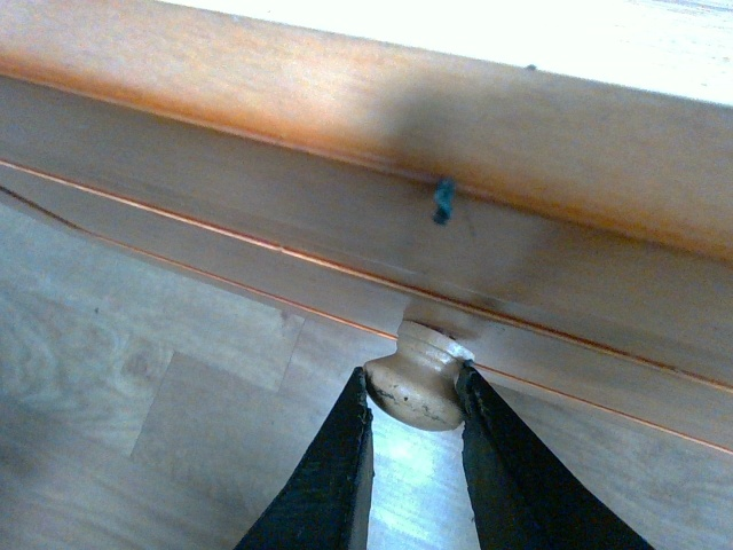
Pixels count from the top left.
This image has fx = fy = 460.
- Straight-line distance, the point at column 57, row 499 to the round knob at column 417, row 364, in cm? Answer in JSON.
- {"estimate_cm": 49.7}
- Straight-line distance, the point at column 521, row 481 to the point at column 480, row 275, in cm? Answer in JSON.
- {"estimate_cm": 3.2}
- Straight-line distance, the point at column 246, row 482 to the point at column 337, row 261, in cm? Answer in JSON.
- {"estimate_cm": 38.3}
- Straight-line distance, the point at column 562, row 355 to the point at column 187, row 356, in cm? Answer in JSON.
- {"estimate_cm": 43.0}
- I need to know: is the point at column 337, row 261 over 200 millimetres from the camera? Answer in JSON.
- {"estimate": false}
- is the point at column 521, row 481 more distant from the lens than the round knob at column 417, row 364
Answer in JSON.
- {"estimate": false}
